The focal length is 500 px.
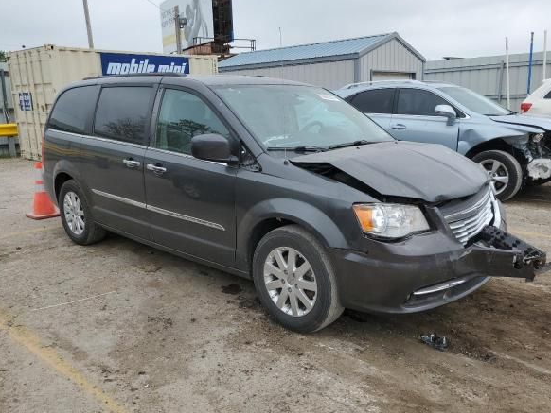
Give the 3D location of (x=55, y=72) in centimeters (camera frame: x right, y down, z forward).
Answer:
(-514, -314, 1176)

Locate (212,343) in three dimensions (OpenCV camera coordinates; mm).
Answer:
(-425, 928, 3408)

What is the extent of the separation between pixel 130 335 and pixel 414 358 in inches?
76.5

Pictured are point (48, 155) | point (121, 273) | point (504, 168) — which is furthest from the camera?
point (504, 168)

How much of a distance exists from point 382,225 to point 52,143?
4.16 m

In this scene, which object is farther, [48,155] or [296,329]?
[48,155]

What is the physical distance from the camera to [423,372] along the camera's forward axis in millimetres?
3011

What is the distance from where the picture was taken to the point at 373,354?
322 centimetres

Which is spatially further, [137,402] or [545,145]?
[545,145]

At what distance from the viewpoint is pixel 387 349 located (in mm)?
3287

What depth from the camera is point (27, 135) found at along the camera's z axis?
1351cm

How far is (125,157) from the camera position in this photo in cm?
455

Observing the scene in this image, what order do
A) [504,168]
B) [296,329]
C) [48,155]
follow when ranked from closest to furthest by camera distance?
[296,329], [48,155], [504,168]

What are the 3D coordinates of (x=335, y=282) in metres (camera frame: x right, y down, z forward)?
(0.38, 0.48, 3.16)

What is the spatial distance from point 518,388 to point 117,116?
396 cm

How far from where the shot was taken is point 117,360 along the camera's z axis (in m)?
3.23

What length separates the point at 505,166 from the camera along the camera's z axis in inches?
282

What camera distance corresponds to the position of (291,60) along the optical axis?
18.6 metres

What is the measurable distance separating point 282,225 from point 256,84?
1.41 metres

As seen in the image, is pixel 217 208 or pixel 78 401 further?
pixel 217 208

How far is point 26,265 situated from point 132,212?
1361mm

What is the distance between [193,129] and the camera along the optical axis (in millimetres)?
4045

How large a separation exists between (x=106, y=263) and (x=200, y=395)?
8.44ft
